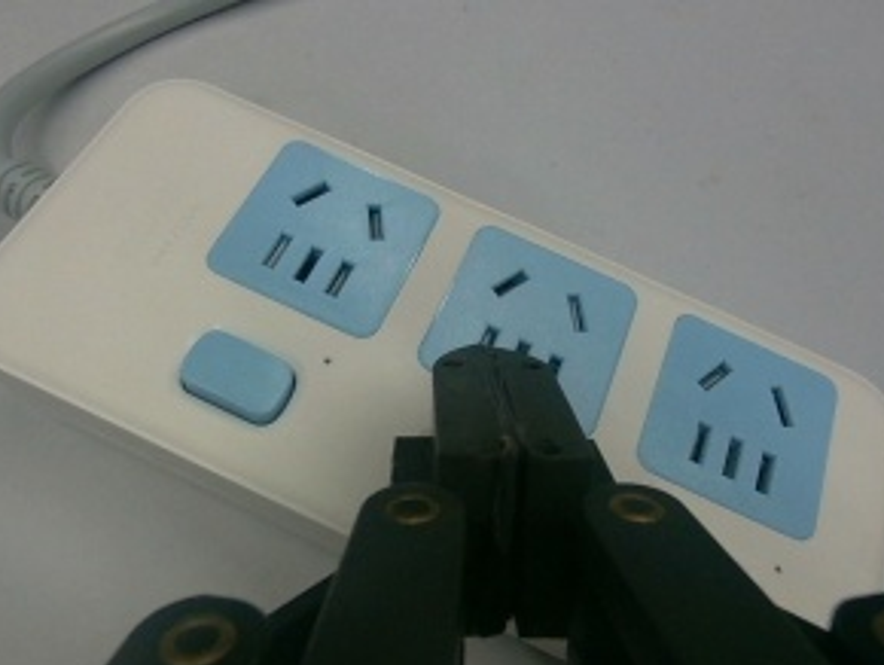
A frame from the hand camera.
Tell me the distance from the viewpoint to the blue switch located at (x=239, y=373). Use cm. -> 11.0 cm
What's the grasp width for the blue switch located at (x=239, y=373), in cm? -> 1.1 cm
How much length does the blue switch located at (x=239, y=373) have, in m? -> 0.019 m
